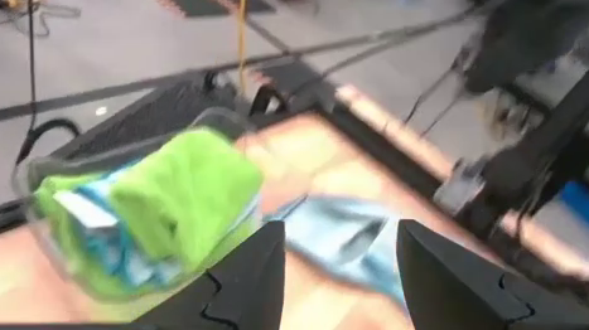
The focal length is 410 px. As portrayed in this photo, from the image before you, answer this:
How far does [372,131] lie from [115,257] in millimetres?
549

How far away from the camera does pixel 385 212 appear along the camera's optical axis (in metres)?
0.602

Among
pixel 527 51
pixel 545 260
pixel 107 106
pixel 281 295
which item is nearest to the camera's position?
pixel 281 295

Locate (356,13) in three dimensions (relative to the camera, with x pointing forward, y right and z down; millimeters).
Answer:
(4216, 641, -1572)

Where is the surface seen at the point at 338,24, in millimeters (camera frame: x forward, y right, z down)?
(3800, 412, -1308)

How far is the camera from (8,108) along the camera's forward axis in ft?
5.284

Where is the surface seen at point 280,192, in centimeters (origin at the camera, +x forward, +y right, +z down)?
(60.1, -2.0, 4.0)

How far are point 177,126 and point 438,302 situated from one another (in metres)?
1.043

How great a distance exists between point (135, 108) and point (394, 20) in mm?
3950

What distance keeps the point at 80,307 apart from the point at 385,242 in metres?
0.370

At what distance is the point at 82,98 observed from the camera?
1.793 metres

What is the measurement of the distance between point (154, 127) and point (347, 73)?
2220 millimetres

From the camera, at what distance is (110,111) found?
1.797 metres

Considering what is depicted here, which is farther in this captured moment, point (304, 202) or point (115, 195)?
point (304, 202)

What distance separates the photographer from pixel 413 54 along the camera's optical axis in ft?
12.246

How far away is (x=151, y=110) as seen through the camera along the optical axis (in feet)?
3.508

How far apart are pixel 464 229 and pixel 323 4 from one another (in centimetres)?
378.2

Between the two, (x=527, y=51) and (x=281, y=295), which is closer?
(x=281, y=295)

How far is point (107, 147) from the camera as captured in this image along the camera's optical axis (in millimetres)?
924

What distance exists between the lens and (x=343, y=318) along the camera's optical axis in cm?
48.0

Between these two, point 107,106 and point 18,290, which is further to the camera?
point 107,106

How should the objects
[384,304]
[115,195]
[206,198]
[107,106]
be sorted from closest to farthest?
[115,195], [206,198], [384,304], [107,106]

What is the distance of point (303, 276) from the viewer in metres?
0.506
